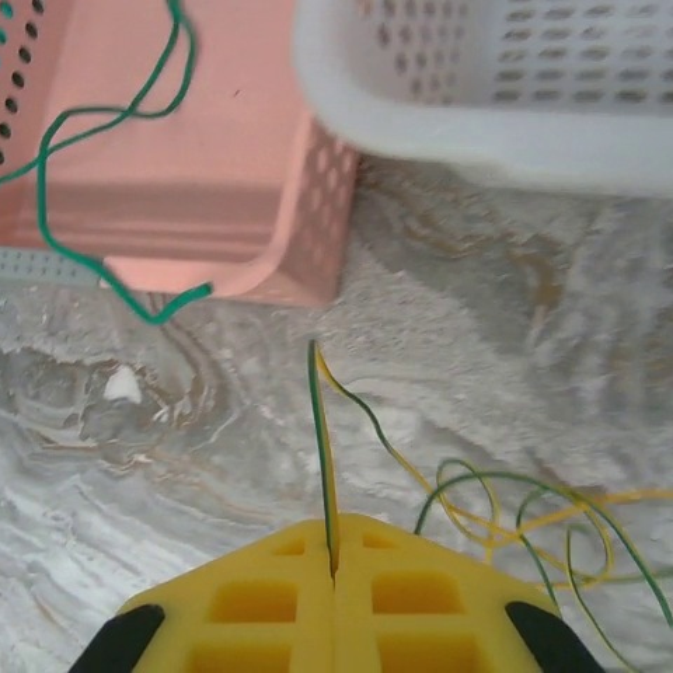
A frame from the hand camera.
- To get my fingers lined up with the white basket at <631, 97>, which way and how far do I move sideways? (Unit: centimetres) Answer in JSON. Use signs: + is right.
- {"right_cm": 12.1}
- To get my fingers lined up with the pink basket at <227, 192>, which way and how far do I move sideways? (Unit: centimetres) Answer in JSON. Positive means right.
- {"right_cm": -4.9}
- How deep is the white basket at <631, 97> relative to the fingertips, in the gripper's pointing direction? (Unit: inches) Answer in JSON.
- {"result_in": 6.6}
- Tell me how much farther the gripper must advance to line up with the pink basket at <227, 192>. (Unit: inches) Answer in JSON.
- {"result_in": 8.0}
